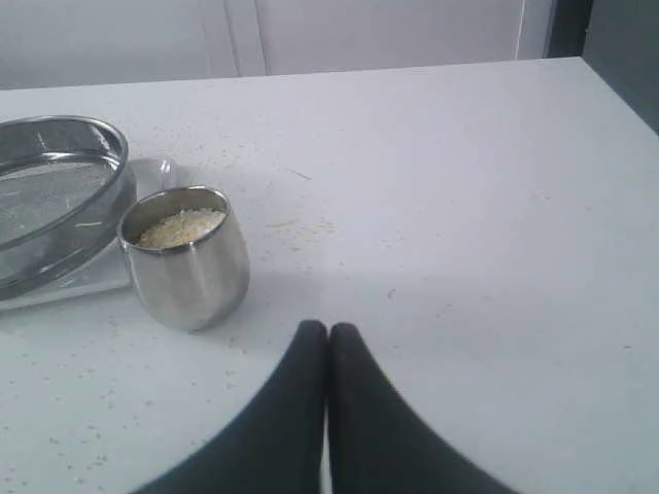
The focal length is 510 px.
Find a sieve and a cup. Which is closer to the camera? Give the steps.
Sieve: at (58, 196), depth: about 48.5 cm
Cup: at (192, 262), depth: about 29.7 cm
Compare the depths: 29.7 < 48.5
Closer: cup
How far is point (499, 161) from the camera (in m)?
0.481
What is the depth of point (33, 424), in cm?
29.7
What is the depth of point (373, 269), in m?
0.376
